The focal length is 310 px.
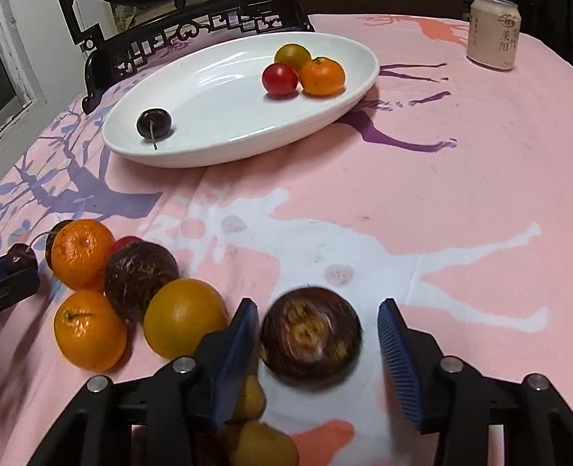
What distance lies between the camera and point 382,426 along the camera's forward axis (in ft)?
0.31

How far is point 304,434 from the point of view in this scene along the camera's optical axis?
0.323 ft

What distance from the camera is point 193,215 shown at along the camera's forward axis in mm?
183

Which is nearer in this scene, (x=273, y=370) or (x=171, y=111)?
(x=273, y=370)

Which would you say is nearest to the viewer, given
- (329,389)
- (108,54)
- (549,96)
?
(329,389)

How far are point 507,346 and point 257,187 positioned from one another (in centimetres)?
16.3

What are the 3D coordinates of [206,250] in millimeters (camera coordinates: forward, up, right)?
(165, -9, -44)

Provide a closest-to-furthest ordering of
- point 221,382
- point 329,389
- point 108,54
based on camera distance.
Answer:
point 221,382
point 329,389
point 108,54

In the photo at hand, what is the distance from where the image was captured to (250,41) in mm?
323

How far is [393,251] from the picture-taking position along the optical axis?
0.467ft

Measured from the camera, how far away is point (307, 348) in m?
0.10

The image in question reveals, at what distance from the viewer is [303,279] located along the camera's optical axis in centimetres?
14.3

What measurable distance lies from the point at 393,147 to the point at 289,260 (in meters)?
0.11

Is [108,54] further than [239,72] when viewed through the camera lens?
Yes

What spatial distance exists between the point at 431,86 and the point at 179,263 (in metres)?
0.26

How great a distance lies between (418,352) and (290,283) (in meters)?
0.08

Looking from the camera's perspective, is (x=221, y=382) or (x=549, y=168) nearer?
(x=221, y=382)

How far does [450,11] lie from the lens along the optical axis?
0.73m

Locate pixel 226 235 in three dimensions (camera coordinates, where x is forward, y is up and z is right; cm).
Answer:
(16.9, -0.1, -3.4)

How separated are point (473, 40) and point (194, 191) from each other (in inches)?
13.77

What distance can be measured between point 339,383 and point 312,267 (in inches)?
2.26

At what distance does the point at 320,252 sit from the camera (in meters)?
0.15

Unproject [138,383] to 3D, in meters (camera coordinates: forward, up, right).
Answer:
(0.073, -0.043, -0.044)
